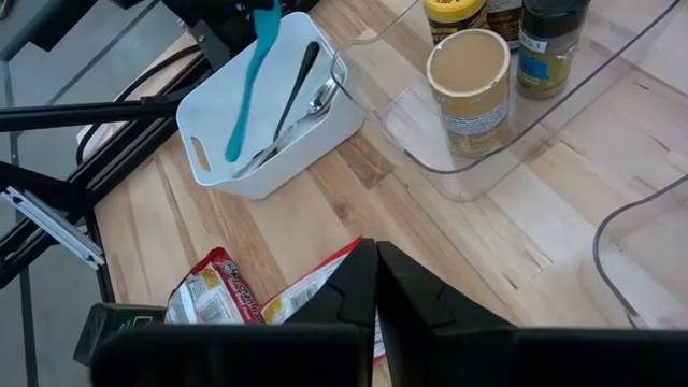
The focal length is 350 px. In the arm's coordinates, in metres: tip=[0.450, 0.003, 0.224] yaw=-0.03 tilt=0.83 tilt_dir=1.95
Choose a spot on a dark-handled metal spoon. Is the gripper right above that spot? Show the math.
Dark-handled metal spoon: at (309, 57)
Where the gripper would land: (459, 306)
Error right in the picture ~ -0.138 m
Error up in the picture ~ 0.289 m
Picture right, in the arm's axes = (cos(yaw), sin(yaw)) = (cos(-0.03), sin(-0.03)) = (1.000, -0.030)
Picture up, in the arm's axes = (-sin(yaw), cos(yaw)) = (0.030, 1.000)
Move = error right * picture right + error up * picture up = -0.138 * (1.000, -0.030) + 0.289 * (0.030, 1.000) = (-0.129, 0.293) m
Goal = tip + move = (0.450, 0.003) + (-0.129, 0.293) = (0.321, 0.296) m
Length of the move = sqrt((-0.129)**2 + 0.293**2) = 0.320 m
Lined up (within 0.02 m)? 0.320 >= 0.02, so no
